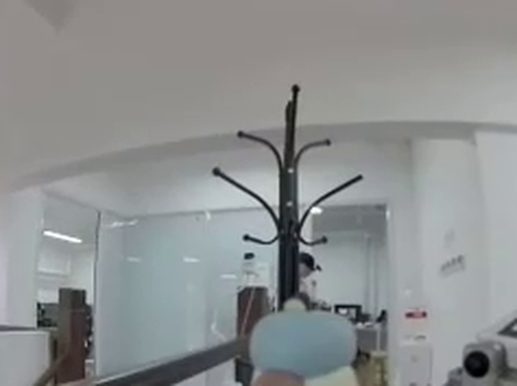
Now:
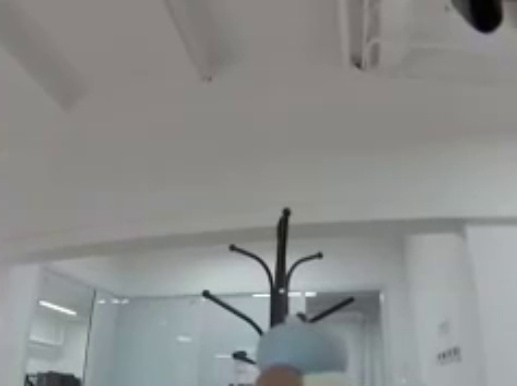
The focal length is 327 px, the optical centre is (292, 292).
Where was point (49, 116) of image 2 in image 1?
[39, 37]
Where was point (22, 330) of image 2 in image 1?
[30, 260]
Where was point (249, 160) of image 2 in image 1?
[253, 63]
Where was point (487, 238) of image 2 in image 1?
[498, 146]
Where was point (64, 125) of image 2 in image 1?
[56, 44]
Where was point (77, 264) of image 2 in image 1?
[80, 187]
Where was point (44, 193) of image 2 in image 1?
[42, 114]
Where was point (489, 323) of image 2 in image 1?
[495, 230]
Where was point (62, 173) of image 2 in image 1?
[58, 92]
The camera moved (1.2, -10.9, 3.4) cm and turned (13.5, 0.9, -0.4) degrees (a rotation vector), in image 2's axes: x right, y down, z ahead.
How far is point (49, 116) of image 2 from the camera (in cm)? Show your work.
In image 1: (39, 37)
Lens distortion: too large to triangulate
Estimated depth ≈ 258.1 cm
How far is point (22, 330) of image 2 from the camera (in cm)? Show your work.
In image 1: (30, 260)
Lens distortion: too large to triangulate
Estimated depth ≈ 263.0 cm
